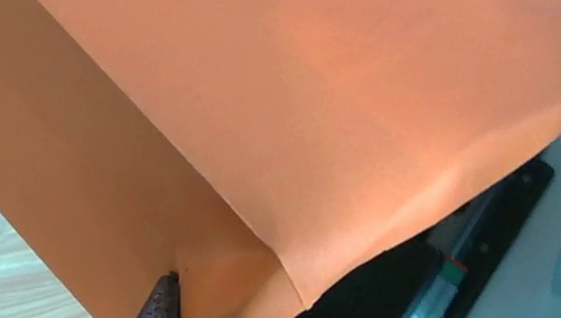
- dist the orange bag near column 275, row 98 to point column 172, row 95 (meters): 0.02
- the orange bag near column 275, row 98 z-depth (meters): 0.12
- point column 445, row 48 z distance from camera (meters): 0.13
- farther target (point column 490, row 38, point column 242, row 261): point column 490, row 38
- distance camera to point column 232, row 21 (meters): 0.12
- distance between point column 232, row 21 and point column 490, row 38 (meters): 0.06
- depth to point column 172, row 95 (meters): 0.11
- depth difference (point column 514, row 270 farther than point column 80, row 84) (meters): 0.02
